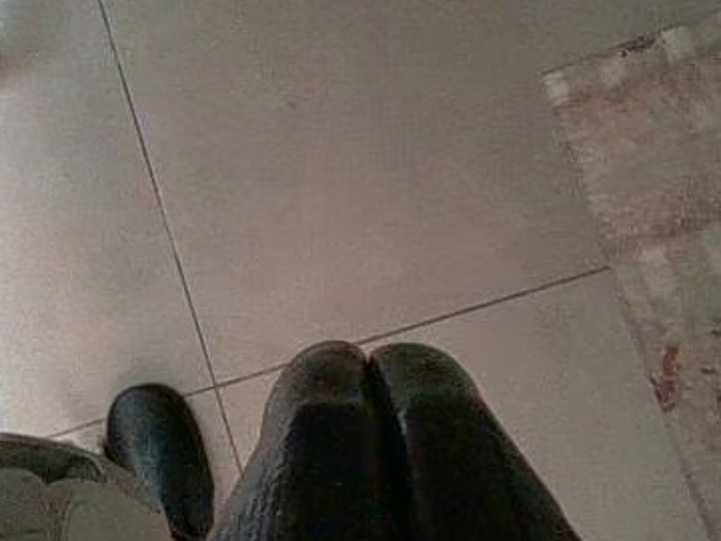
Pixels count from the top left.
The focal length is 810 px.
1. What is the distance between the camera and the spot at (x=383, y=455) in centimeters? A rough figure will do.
I'd estimate 7 centimetres.
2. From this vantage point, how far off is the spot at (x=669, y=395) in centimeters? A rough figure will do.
About 69 centimetres.
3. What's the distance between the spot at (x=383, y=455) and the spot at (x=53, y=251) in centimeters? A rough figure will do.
Approximately 62 centimetres.
